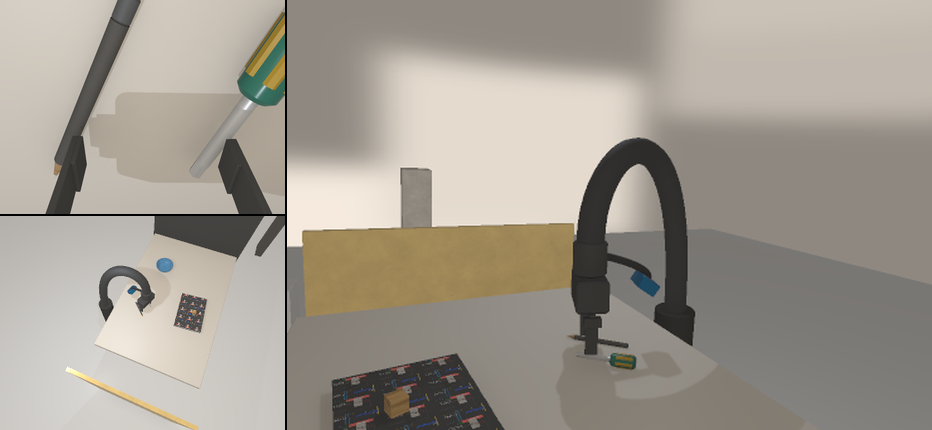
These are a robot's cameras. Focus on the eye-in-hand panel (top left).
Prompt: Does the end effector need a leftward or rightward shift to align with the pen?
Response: left

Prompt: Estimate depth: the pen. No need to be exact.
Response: roughly 4 inches

